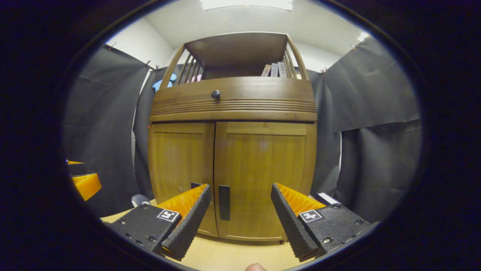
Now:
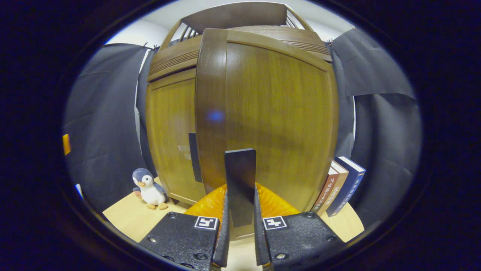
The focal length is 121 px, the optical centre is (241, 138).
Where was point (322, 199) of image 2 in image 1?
hidden
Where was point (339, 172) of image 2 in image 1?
hidden
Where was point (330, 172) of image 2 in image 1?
hidden
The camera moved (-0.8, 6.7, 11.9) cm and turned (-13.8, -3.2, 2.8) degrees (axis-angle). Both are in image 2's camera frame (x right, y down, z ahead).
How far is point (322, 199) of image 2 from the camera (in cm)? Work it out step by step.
Match in image 1: hidden, so can't triangulate
Estimated depth ≈ 21.4 cm
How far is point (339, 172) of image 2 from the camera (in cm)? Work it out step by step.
Match in image 1: hidden, so can't triangulate
Estimated depth ≈ 19.4 cm
